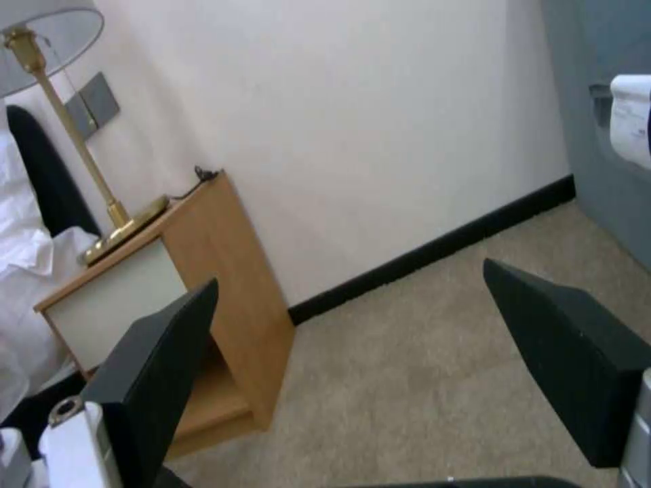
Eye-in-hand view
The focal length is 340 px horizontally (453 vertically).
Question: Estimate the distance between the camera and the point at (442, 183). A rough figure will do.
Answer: roughly 87 cm

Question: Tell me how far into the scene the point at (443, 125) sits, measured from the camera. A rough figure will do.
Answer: roughly 83 cm

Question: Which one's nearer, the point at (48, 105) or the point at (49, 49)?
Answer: the point at (49, 49)

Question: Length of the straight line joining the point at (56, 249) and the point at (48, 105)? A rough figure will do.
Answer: roughly 33 cm

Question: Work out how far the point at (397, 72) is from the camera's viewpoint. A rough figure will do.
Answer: roughly 80 cm

